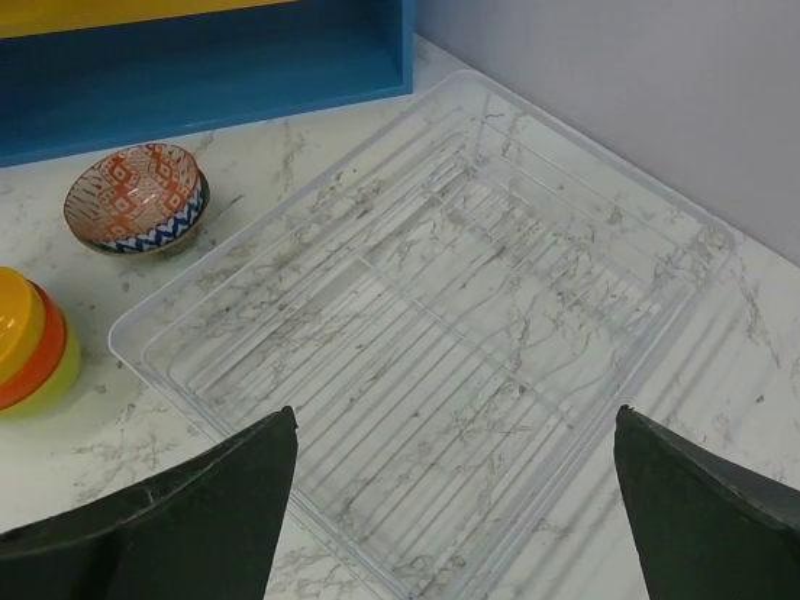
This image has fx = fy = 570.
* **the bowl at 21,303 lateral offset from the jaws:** left 0.32 m
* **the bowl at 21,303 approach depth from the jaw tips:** 0.22 m
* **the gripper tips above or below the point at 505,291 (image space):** below
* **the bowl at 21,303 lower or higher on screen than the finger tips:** higher
